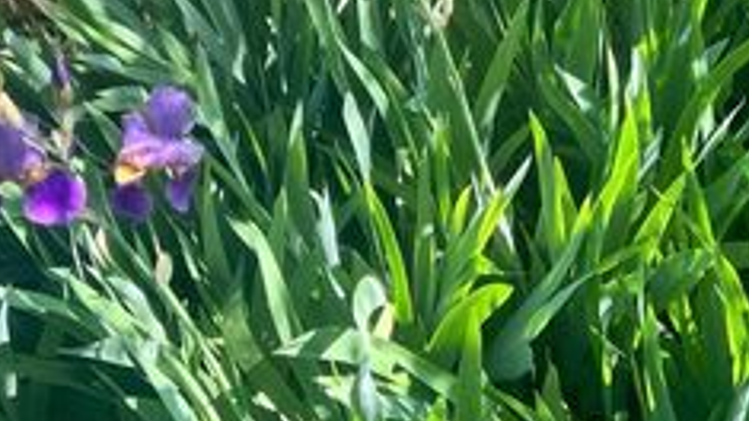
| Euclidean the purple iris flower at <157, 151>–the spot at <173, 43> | 0.51 m |
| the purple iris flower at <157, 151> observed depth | 1.97 m |
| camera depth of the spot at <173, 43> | 2.45 m |
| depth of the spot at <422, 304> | 2.20 m |
